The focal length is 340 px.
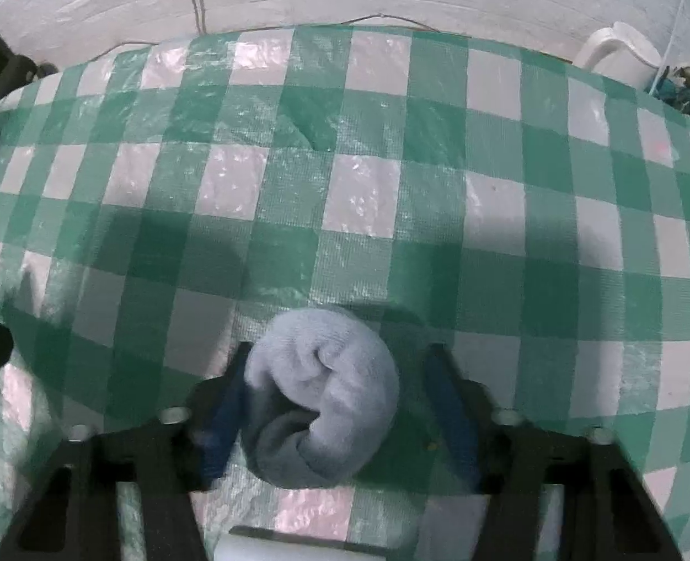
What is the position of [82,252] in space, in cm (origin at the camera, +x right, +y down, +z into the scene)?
(-13.6, -1.3, 13.8)

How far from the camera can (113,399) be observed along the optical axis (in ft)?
0.412

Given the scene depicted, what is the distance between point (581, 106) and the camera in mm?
136

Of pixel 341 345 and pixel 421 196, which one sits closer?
pixel 341 345

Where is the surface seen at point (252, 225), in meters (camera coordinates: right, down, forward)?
(-0.039, -0.023, 0.140)

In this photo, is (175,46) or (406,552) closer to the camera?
(406,552)

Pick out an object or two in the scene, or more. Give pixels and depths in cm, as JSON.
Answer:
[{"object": "green-and-white checked tablecloth", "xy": [354, 194], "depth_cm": 14.0}, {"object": "rolled pale grey-blue sock ball", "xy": [324, 399], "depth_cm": 9.0}]

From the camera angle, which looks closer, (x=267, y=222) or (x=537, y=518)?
(x=537, y=518)

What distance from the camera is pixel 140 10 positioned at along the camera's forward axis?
49.5 centimetres

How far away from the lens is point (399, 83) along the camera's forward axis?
14.1cm

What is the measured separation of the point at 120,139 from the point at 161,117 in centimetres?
2.8

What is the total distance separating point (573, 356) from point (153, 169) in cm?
21.7

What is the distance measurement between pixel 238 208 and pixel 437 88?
109mm

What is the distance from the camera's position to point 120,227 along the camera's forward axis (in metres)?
0.141

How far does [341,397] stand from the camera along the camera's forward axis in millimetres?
87

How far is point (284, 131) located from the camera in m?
0.144

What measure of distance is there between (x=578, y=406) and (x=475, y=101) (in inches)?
5.92

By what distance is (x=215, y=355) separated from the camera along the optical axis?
0.431 ft
